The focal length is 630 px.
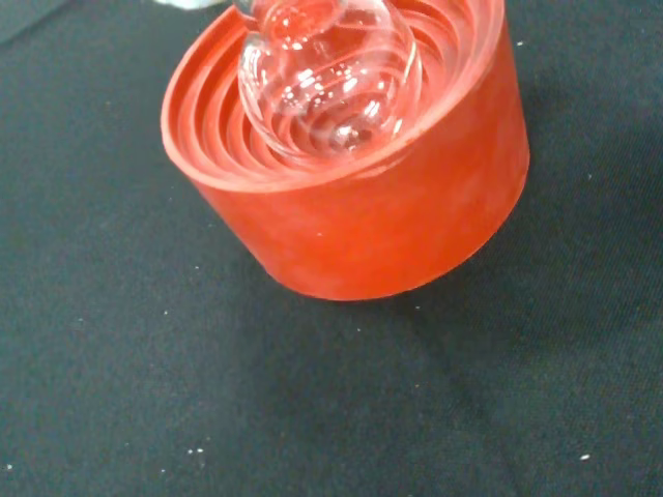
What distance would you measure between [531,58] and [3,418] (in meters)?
0.203

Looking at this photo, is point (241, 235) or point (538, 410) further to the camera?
point (241, 235)

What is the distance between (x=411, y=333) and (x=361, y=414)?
0.081ft

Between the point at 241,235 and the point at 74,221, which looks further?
the point at 74,221

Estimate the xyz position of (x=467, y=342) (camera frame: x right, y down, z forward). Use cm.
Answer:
(3.3, 2.3, 15.9)

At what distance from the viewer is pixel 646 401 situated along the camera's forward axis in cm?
13.6

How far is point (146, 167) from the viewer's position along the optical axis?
24.9 cm

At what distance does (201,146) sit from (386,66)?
5.4 centimetres

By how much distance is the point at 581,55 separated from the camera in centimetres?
19.9

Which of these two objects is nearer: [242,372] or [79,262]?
[242,372]

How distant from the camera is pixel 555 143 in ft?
0.602

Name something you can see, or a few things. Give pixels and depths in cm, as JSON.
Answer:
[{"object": "bulb", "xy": [328, 78], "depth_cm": 16.0}, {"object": "red stand", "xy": [394, 224], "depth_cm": 15.2}]

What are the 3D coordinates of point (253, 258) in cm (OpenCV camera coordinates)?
(-2.6, 0.3, 20.1)

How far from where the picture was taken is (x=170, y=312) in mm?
201

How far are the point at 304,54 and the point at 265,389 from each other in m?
0.089

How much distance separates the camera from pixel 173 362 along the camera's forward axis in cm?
18.9

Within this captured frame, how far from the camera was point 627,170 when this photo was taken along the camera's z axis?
0.170 meters

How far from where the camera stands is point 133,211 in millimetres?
236
